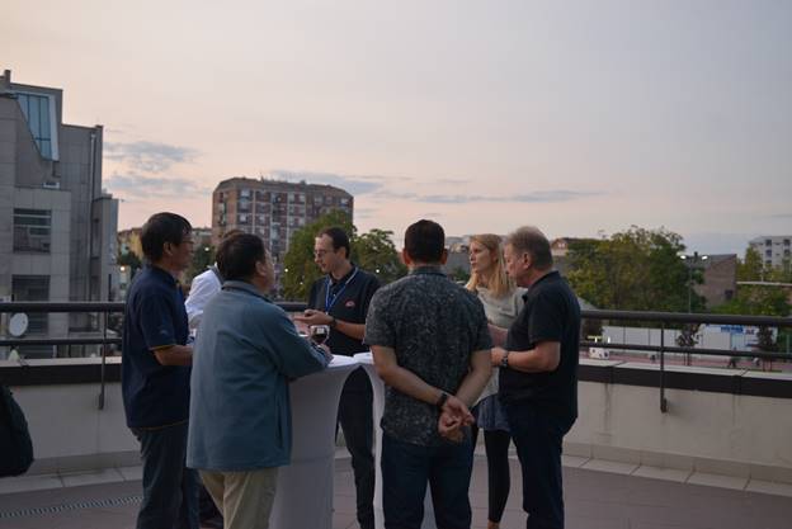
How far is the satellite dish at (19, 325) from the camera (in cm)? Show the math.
Endpoints: (18, 312), (18, 337)
Actual span ≈ 29.4 cm
Span in pixels = 337 − 312 = 25 px
Focal length ≈ 790 px
Depth = focal length × actual span / span in pixels = 790 × 29.4 / 25 = 929.0 cm
